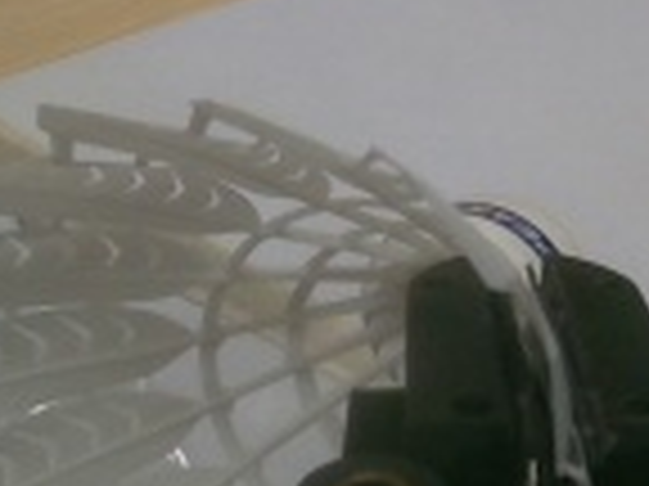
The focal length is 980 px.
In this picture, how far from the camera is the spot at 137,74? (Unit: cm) 41.6
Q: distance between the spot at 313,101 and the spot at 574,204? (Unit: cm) 12.0
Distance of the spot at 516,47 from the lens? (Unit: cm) 44.6
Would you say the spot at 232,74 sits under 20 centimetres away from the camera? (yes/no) no
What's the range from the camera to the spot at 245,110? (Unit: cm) 41.3
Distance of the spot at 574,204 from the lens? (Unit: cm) 41.1
